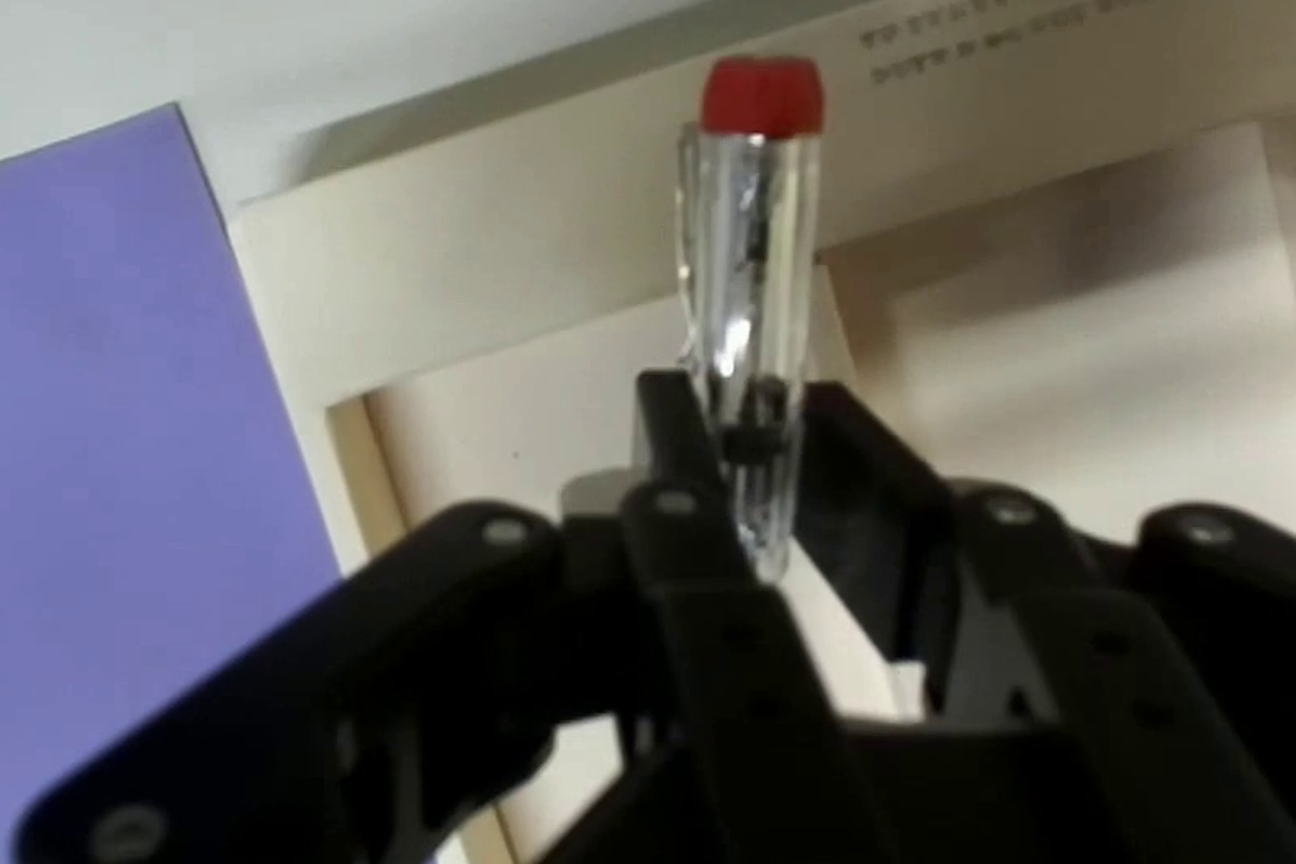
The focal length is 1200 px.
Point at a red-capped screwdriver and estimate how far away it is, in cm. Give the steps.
Pixel: (756, 267)
Edges: (685, 313), (809, 320)
Apparent size = √((809 - 685)² + (320 - 313)²) = 124 px
Actual size ≈ 1.6 cm
Distance from the camera = focal length × actual size / apparent size = 1200 × 1.6 / 124 = 15.5 cm
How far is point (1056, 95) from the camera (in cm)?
18.8
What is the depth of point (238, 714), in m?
0.09
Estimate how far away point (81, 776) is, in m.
0.09
